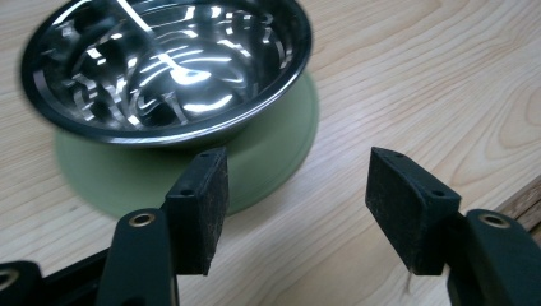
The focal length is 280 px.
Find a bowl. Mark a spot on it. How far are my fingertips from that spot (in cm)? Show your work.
Where the fingertips would meet: at (294, 171), depth ≈ 11.4 cm
Bowl: at (102, 87), depth ≈ 15.3 cm
Ahead = object depth - fingertip depth = 15.3 - 11.4 = 3.9 cm
Right of the fingertips ≈ -10.3 cm
Down from the fingertips ≈ -4.4 cm
Total distance = √(ahead² + right² + down²) = √(3.9² + (-10.3)² + (-4.4)²) = 11.9 cm
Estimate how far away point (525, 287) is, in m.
0.047
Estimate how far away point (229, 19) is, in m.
0.172
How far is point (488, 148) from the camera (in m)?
0.161
